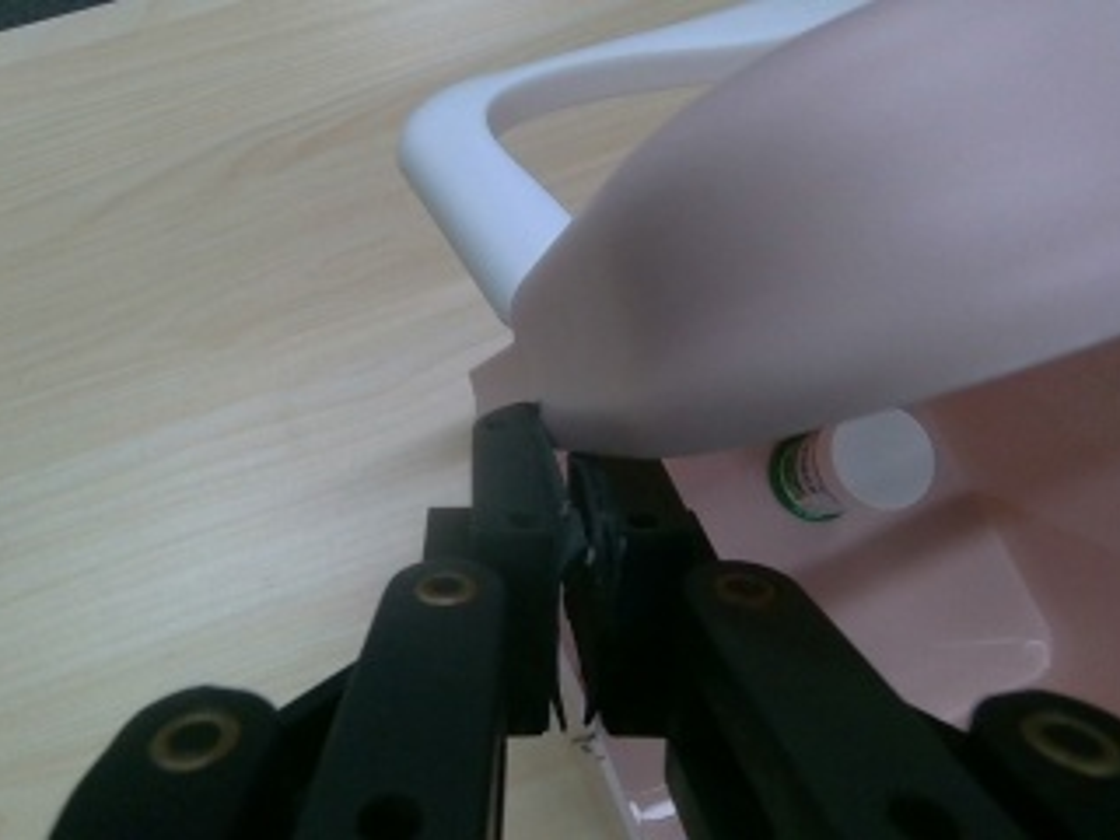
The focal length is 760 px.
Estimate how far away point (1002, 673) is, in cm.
31.6
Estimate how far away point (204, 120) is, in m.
0.362
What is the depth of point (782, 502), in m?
0.326
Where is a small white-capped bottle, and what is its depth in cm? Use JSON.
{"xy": [859, 463], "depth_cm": 27.9}
